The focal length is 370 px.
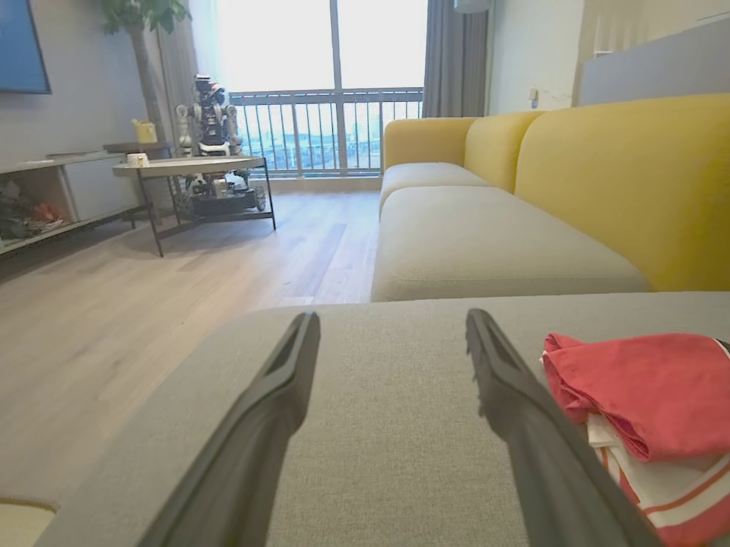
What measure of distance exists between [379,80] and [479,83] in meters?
0.988

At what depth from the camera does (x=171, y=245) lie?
222.6cm

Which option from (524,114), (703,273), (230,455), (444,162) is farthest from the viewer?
(444,162)

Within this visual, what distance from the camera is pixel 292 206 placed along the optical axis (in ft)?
10.628

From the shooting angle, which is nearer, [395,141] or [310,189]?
[395,141]

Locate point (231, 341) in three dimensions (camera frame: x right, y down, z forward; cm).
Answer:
(-17.0, 8.7, 48.2)

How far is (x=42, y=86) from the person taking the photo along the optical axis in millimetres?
2251

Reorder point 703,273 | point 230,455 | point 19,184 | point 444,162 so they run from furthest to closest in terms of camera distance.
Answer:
1. point 444,162
2. point 19,184
3. point 703,273
4. point 230,455

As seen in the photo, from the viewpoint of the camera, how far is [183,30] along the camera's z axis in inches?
136.69

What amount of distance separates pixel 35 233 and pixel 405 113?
319.6cm

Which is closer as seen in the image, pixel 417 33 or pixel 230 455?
pixel 230 455

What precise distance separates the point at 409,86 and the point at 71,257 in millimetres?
3212

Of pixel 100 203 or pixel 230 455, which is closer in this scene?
pixel 230 455

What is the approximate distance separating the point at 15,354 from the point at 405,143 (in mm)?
2578

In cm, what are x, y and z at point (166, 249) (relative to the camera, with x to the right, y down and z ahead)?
(-112.1, -13.4, 217.1)

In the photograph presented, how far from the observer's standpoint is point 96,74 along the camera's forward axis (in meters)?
2.749

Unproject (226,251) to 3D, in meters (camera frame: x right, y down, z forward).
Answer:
(-0.754, -0.116, 2.086)

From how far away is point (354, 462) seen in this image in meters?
0.279

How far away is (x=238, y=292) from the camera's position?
1.560m

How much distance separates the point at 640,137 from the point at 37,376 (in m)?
1.692

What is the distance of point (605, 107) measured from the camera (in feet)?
3.467

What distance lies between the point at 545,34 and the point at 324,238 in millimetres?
1731

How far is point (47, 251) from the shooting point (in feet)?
7.325
